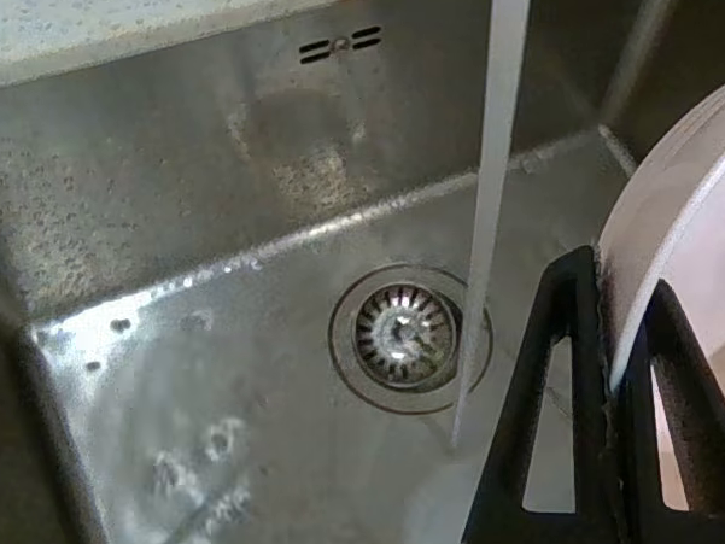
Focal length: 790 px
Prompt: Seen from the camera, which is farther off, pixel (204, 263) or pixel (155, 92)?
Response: Pixel (204, 263)

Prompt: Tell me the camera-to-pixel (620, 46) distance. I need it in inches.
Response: Approx. 22.2 inches

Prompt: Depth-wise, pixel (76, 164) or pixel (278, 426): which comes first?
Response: Pixel (76, 164)

